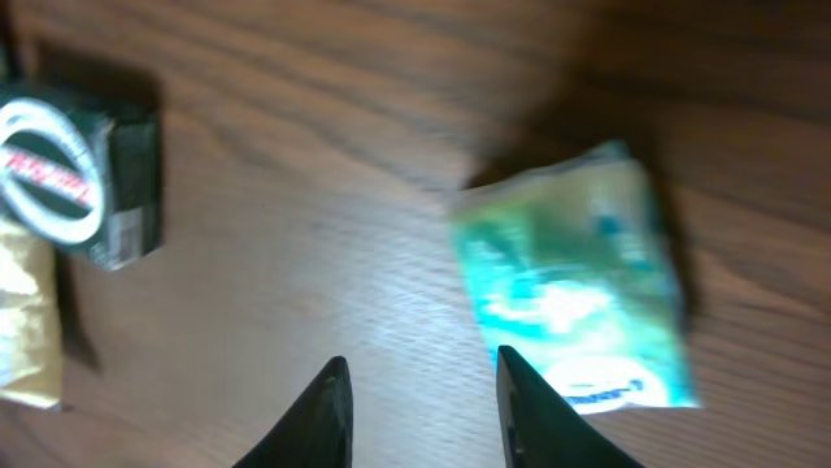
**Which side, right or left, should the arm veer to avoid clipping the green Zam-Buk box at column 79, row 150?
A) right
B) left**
A

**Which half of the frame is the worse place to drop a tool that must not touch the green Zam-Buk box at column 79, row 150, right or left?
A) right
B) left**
B

